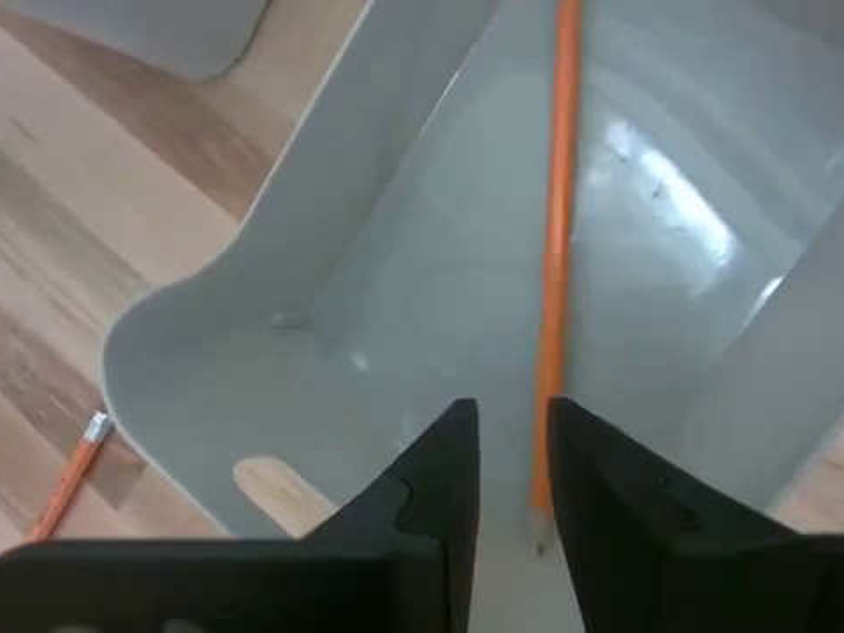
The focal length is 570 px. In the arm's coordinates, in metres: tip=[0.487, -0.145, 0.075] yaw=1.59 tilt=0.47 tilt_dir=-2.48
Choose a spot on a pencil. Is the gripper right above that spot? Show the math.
Pencil: at (567, 69)
Where the gripper would land: (561, 379)
Gap right in the picture ≈ 0.002 m
Gap up in the picture ≈ 0.098 m
Picture right, in the arm's axes = (cos(yaw), sin(yaw)) = (cos(1.59), sin(1.59)) = (-0.019, 1.000)
Picture up, in the arm's axes = (-sin(yaw), cos(yaw)) = (-1.000, -0.019)
Move = gap right × picture right + gap up × picture up = 0.002 × (-0.019, 1.000) + 0.098 × (-1.000, -0.019) = (-0.098, 0.000) m
Target = tip + move = (0.487, -0.145) + (-0.098, 0.000) = (0.389, -0.145) m
Distance to move = √((-0.098)² + 0.000²) = 0.098 m
Lined up (within 0.02 m)? 0.098 ≥ 0.02, so no
